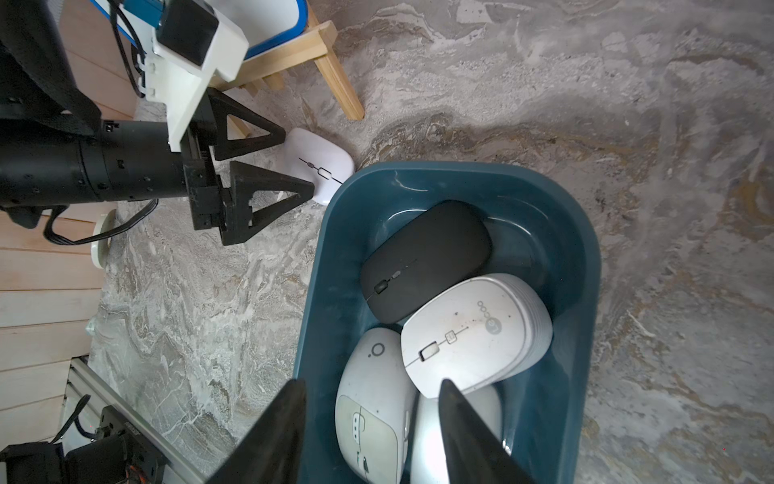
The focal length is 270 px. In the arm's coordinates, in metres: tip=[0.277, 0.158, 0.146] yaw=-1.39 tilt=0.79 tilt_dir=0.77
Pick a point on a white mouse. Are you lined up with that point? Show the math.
White mouse: pixel (473, 331)
Spot straight below the gripper: (445, 344)
Gap right in the image: about 0.017 m
Gap up in the image: about 0.009 m
Image right, in the arm's axes = (cos(yaw), sin(yaw)) = (cos(-1.39), sin(-1.39)) = (0.180, -0.984)
Image up, in the arm's axes = (-sin(yaw), cos(yaw)) = (0.984, 0.180)
Move = gap right * image right + gap up * image up = 0.017 * (0.180, -0.984) + 0.009 * (0.984, 0.180) = (0.012, -0.015) m
Goal = tip + move = (0.277, 0.158) + (0.012, -0.015) = (0.289, 0.143) m
Distance to move = sqrt(0.012^2 + (-0.015)^2) = 0.019 m
Lined up (within 0.02 m)? 0.019 < 0.02, so yes
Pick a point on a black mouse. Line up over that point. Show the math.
Black mouse: pixel (427, 259)
Spot straight below the gripper: (445, 344)
Gap right in the image: about -0.016 m
Gap up in the image: about 0.055 m
Image right, in the arm's axes = (cos(yaw), sin(yaw)) = (cos(-1.39), sin(-1.39)) = (0.180, -0.984)
Image up, in the arm's axes = (-sin(yaw), cos(yaw)) = (0.984, 0.180)
Move = gap right * image right + gap up * image up = -0.016 * (0.180, -0.984) + 0.055 * (0.984, 0.180) = (0.051, 0.026) m
Goal = tip + move = (0.277, 0.158) + (0.051, 0.026) = (0.328, 0.184) m
Distance to move = sqrt(0.051^2 + 0.026^2) = 0.057 m
Already lined up (within 0.02 m)? 0.057 >= 0.02, so no
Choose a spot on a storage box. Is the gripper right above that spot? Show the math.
Storage box: pixel (587, 251)
Spot straight below the gripper: (445, 344)
Gap right in the image: about 0.075 m
Gap up in the image: about 0.051 m
Image right, in the arm's axes = (cos(yaw), sin(yaw)) = (cos(-1.39), sin(-1.39)) = (0.180, -0.984)
Image up, in the arm's axes = (-sin(yaw), cos(yaw)) = (0.984, 0.180)
Move = gap right * image right + gap up * image up = 0.075 * (0.180, -0.984) + 0.051 * (0.984, 0.180) = (0.064, -0.065) m
Goal = tip + move = (0.277, 0.158) + (0.064, -0.065) = (0.341, 0.093) m
Distance to move = sqrt(0.064^2 + (-0.065)^2) = 0.091 m
Lined up (within 0.02 m)? 0.091 >= 0.02, so no
